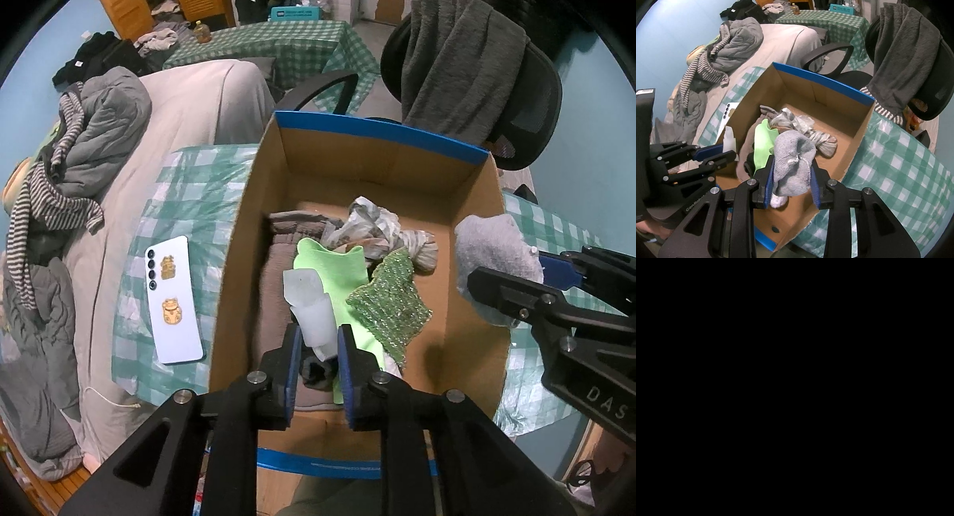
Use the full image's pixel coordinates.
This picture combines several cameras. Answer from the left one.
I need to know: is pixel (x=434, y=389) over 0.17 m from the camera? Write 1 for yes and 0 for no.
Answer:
1
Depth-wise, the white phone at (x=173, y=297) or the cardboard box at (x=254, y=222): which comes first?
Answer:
It looks like the cardboard box is nearer.
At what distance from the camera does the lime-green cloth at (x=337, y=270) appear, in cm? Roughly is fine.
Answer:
Roughly 20 cm.
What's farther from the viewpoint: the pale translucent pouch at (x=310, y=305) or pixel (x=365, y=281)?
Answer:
Pixel (x=365, y=281) lies farther out.
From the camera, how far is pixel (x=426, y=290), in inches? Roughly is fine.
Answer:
I'd estimate 10 in.
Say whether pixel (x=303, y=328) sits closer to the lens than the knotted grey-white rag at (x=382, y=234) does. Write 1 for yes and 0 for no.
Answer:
1
